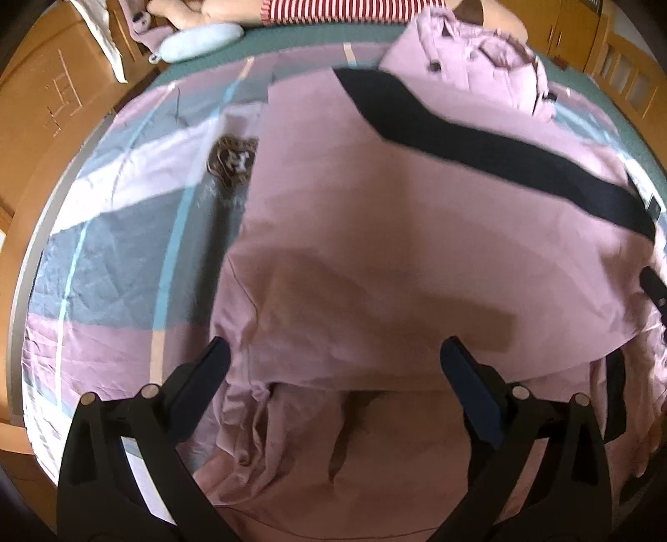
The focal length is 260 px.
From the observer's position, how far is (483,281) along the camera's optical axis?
11.3 centimetres

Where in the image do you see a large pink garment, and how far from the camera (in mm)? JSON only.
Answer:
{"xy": [396, 234], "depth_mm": 124}

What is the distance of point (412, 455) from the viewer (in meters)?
0.108

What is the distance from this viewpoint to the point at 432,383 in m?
0.113

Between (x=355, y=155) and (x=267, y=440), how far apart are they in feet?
0.537

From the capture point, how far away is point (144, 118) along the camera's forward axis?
365mm

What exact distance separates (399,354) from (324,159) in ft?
0.381

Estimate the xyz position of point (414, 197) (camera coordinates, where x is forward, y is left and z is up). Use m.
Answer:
(0.126, -0.042, 0.036)

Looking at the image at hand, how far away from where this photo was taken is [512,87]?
221 mm

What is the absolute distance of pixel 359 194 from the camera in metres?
0.133

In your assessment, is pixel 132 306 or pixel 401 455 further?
pixel 132 306

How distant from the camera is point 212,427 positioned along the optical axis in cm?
14.3

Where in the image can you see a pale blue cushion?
[200, 42]

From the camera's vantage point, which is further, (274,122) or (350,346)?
(274,122)

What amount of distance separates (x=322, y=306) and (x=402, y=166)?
0.286ft

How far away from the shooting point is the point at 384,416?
12.2cm

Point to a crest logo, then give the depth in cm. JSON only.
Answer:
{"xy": [234, 161], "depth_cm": 25.6}

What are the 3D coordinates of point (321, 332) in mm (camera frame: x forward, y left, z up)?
(122, 6, -32)

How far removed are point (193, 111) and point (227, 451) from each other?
47.5cm

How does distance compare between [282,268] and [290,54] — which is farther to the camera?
[290,54]
